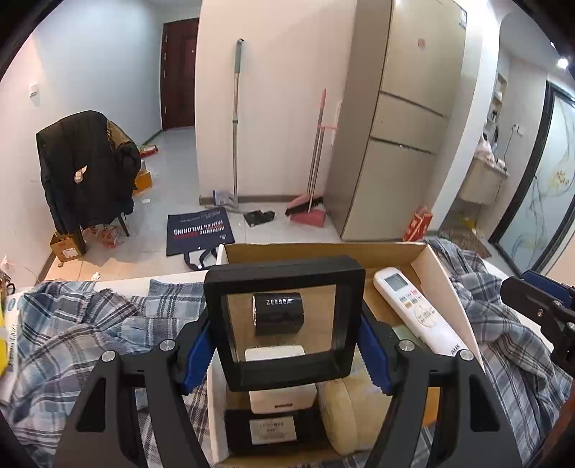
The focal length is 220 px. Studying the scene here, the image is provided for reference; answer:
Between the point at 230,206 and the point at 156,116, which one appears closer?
the point at 230,206

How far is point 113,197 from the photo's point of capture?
898mm

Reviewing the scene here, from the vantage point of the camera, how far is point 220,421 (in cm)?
10.3

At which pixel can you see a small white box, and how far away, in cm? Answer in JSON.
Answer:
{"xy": [280, 400], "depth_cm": 11.7}

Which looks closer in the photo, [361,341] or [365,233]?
[361,341]

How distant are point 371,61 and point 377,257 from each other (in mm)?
1148

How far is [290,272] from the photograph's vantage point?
9.2 centimetres

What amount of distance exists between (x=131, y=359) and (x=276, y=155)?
149.6 centimetres

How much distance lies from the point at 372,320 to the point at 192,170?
7.500ft

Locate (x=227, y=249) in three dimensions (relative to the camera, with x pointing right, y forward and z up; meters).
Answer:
(-0.055, 0.200, -0.006)

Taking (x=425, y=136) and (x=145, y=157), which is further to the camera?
(x=145, y=157)

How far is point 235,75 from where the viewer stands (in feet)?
3.280

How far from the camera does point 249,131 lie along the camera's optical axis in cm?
127.3

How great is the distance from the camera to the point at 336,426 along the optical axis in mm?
90

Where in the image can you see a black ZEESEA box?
(279, 313)

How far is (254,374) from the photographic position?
10.3cm

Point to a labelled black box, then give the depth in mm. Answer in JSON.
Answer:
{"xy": [273, 428], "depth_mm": 111}

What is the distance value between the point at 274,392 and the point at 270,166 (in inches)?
58.71

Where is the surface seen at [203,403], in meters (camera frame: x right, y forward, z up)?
(-0.067, 0.133, -0.128)

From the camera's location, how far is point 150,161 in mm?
2173

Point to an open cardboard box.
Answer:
(323, 252)
